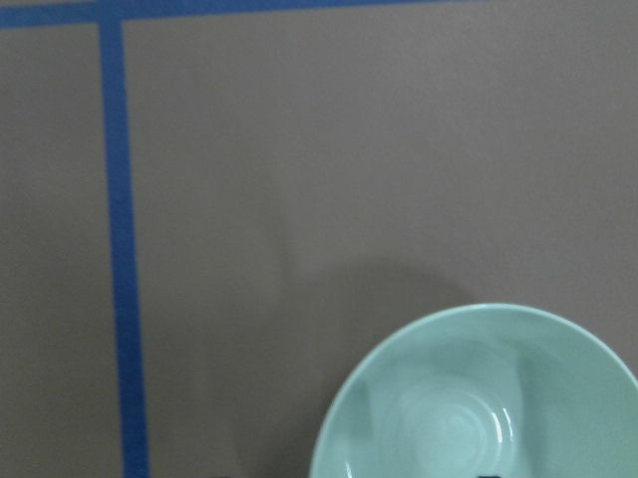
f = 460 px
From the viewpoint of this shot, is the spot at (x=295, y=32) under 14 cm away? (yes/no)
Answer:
No.
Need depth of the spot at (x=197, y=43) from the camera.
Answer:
19.8 cm, roughly.
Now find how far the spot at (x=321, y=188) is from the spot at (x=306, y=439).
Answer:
Best guess: 10.4 cm.
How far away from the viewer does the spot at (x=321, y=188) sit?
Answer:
The spot at (x=321, y=188) sits about 19.7 cm away.
